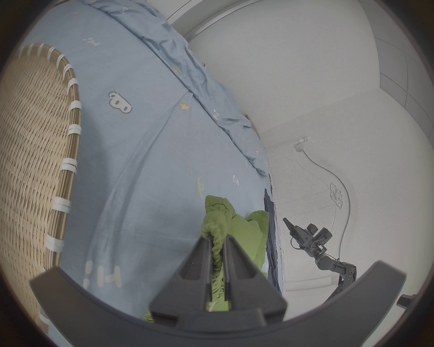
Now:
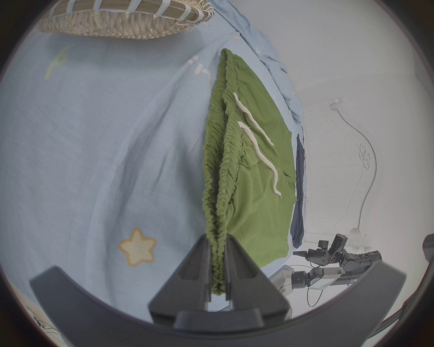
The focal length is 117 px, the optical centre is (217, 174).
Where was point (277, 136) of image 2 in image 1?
hidden
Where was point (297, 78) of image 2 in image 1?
[260, 121]
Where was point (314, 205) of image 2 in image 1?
[290, 255]
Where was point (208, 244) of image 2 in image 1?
on the gripper
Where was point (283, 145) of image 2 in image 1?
hidden
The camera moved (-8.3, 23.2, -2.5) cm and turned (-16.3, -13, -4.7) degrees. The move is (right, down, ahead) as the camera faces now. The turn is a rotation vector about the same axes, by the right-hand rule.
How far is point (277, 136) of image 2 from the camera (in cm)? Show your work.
In image 1: hidden, so can't triangulate
Depth ≈ 29.9 cm
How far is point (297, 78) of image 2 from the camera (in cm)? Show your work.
In image 1: (260, 121)
Lens distortion: too large to triangulate
Depth ≈ 111.4 cm
